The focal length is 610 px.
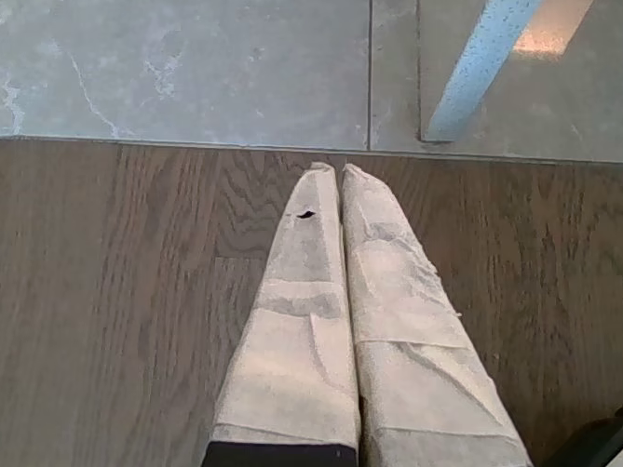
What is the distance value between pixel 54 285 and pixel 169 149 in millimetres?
212

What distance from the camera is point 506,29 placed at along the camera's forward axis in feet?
1.698

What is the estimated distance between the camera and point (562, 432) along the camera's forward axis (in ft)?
2.218

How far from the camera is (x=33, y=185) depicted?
71.9 cm

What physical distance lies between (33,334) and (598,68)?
76.3cm

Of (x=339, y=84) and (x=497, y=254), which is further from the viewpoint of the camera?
(x=339, y=84)

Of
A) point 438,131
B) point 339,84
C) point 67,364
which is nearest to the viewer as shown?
point 67,364

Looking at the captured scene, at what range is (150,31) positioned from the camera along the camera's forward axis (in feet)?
2.563

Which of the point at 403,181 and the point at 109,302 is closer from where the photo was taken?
the point at 109,302

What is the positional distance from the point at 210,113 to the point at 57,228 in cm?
23.3

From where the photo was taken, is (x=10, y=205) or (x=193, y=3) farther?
(x=193, y=3)

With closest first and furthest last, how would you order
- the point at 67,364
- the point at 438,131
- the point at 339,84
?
the point at 67,364 < the point at 438,131 < the point at 339,84

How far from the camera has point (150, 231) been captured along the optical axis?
71.2 centimetres

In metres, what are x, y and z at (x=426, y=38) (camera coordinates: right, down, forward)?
(0.138, -0.238, 0.739)

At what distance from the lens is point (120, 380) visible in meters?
0.669

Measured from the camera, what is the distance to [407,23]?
79.6 centimetres

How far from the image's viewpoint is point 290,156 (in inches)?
29.22

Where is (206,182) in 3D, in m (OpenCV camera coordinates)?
(-0.129, -0.062, 0.730)

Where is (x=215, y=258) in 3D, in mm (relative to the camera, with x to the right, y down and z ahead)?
(-114, 29, 708)

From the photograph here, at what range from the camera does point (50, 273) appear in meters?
0.693

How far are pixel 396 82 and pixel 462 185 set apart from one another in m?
0.157

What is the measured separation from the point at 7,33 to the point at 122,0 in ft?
0.515

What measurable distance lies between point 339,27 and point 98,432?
0.575m
